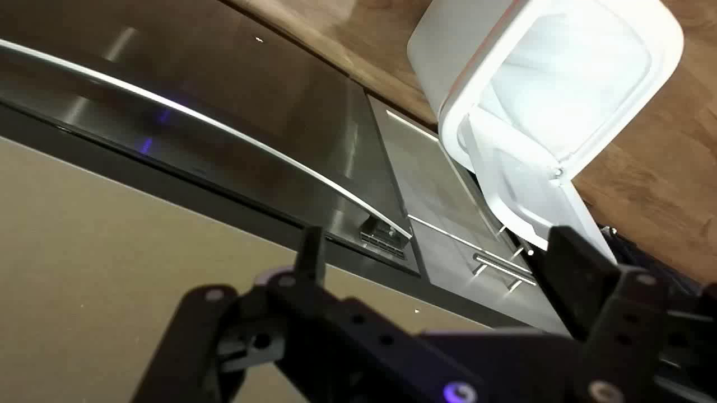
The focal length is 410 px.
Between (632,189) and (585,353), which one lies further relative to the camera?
(632,189)

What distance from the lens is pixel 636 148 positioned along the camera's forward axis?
1.511 m

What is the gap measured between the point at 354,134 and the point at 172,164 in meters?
0.475

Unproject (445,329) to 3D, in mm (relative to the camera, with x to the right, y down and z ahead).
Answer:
(104, 156, 509)

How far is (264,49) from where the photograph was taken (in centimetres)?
97.1

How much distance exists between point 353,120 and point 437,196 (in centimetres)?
25.6

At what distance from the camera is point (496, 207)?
552 mm

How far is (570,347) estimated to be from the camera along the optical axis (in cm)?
9.2

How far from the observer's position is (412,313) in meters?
0.486

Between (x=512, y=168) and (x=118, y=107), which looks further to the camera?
(x=512, y=168)

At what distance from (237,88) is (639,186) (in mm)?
1590

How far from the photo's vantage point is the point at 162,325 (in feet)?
1.457

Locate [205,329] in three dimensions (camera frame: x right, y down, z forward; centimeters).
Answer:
(-3.6, 2.9, 9.4)

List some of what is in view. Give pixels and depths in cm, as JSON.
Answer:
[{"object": "open bin", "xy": [448, 51], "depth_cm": 85.7}]

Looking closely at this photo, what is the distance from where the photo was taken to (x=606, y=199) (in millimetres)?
1631

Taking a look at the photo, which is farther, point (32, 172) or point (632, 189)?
point (632, 189)

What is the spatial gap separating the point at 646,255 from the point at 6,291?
2.141 metres

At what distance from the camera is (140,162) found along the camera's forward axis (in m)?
0.393
